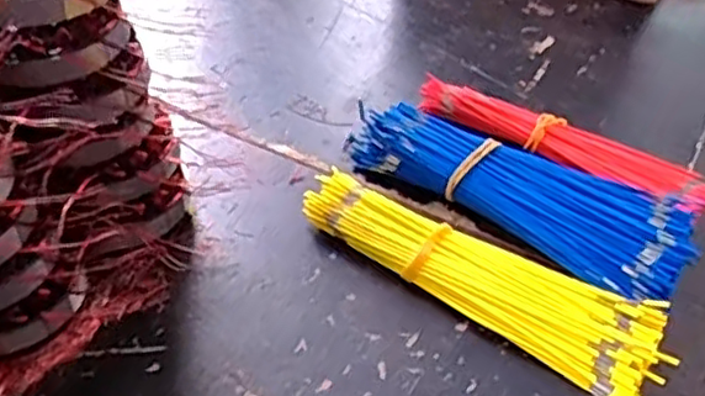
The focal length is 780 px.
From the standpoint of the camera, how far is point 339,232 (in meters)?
0.51

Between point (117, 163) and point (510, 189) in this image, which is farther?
point (510, 189)

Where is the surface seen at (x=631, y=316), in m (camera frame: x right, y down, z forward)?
(0.169, 0.072, 0.458)

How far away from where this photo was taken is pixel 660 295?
47.4cm

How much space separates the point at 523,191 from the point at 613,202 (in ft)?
0.20

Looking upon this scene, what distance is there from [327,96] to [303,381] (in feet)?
0.94

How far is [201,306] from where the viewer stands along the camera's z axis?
18.72 inches

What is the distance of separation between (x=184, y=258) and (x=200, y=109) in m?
0.17

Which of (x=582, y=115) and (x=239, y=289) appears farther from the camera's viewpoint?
(x=582, y=115)

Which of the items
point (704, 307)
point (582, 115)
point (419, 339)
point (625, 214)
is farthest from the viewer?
point (704, 307)

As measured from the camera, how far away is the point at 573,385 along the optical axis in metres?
0.43

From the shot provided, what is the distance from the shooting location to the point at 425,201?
546mm

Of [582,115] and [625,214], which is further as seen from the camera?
[582,115]

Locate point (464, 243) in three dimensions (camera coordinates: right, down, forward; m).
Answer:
(0.072, 0.029, 0.494)

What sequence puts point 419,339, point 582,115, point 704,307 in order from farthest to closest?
point 704,307 > point 582,115 > point 419,339

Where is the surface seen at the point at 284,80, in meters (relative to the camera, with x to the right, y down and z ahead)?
(-0.057, -0.099, 0.667)

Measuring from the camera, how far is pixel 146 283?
48.2 cm

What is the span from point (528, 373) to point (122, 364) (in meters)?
0.23

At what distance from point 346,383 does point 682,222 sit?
9.77 inches

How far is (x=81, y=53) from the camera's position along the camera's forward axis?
16.40 inches

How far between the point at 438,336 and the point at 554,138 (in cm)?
21.3

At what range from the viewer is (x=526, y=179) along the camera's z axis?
1.739 ft

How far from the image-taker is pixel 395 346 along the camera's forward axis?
1.485 feet
